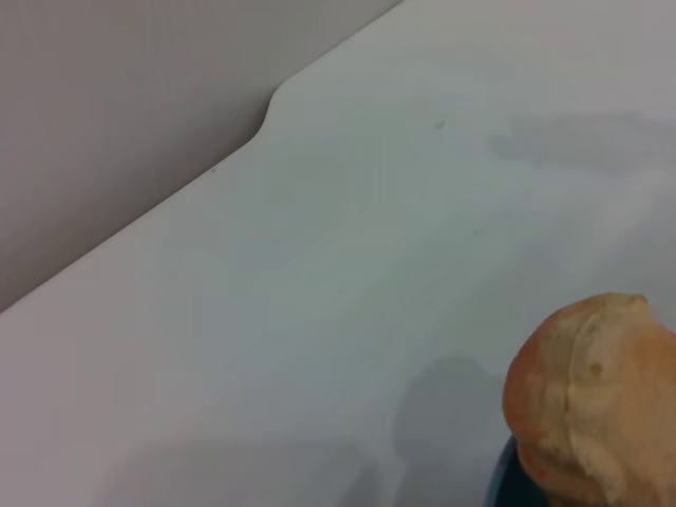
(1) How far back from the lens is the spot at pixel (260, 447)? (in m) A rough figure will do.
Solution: 0.26 m
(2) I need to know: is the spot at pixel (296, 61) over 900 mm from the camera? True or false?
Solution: false
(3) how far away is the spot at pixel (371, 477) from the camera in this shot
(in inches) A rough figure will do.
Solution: 10 in
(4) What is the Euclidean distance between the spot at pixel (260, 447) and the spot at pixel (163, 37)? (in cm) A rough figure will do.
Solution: 20 cm
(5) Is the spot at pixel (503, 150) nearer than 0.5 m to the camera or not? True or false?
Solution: true
